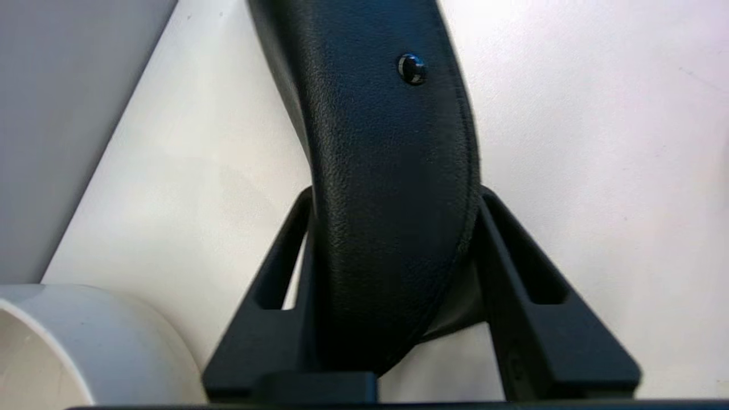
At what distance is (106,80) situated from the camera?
0.156 metres

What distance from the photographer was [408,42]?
0.090 metres

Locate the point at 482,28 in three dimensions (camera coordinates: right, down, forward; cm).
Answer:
(4.5, -7.3, 14.7)

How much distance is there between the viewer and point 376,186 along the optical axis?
8.9 cm

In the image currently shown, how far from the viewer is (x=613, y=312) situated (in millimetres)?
127

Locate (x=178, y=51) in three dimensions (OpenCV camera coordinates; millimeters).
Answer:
(-87, -72, 166)

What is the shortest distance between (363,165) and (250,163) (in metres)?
0.081

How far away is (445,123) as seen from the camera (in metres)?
0.090

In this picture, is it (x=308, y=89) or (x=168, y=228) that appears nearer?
(x=308, y=89)

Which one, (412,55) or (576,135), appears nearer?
(412,55)

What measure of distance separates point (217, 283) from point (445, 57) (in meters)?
0.121

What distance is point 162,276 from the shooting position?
153 millimetres

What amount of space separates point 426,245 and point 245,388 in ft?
0.163

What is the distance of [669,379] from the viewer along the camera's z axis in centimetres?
12.2

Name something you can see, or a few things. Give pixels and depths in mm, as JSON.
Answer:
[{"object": "case", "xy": [386, 171], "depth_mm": 89}, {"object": "small snap button", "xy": [411, 69], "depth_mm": 89}]

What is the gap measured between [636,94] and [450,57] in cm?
9.0

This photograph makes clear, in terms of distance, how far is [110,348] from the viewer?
0.338ft

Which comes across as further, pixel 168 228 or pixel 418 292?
pixel 168 228
